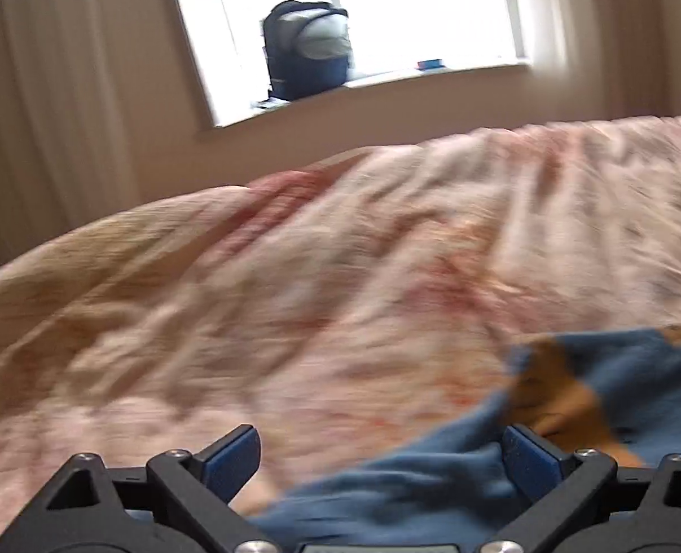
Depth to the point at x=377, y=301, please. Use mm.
Around 250 millimetres
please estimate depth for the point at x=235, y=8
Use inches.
Around 74.4 inches
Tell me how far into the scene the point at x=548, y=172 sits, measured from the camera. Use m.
Around 0.340 metres
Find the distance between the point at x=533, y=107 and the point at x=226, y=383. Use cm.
Around 162.7 centimetres
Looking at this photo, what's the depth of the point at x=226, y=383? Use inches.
Around 9.1 inches
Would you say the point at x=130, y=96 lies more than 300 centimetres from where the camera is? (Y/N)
N
